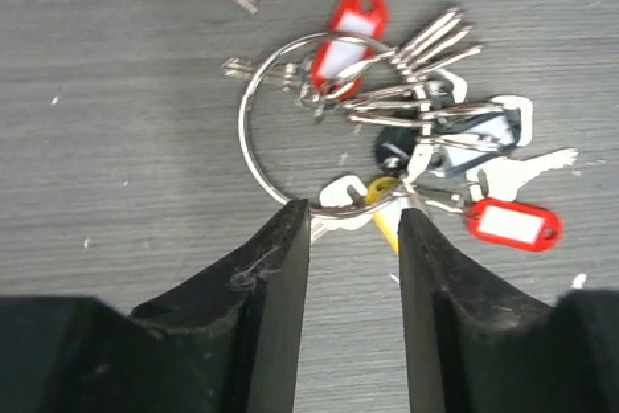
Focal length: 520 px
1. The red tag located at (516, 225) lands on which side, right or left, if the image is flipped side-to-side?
Left
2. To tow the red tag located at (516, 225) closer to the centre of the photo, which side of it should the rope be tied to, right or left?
Left
